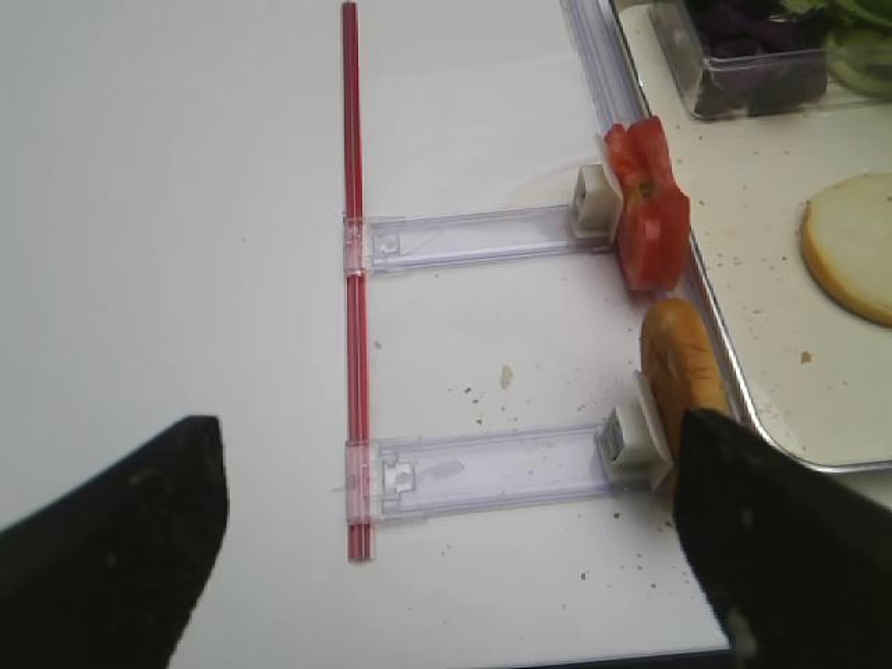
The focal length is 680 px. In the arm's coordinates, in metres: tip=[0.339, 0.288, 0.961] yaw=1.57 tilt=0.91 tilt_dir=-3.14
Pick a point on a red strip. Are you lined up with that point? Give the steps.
Red strip: at (357, 319)
Going straight down, the gripper lands at: (451, 607)
Offset right in the picture ~ -0.047 m
Offset up in the picture ~ 0.137 m
Picture right, in the arm's axes = (cos(yaw), sin(yaw)) = (cos(1.57), sin(1.57)) = (0.001, 1.000)
Picture up, in the arm's axes = (-sin(yaw), cos(yaw)) = (-1.000, 0.001)
Move = offset right * picture right + offset up * picture up = -0.047 * (0.001, 1.000) + 0.137 * (-1.000, 0.001) = (-0.137, -0.047) m
Target = tip + move = (0.339, 0.288) + (-0.137, -0.047) = (0.202, 0.241) m
Length of the move = sqrt((-0.137)**2 + (-0.047)**2) = 0.145 m
Lined up (within 0.02 m)? 0.145 >= 0.02, so no
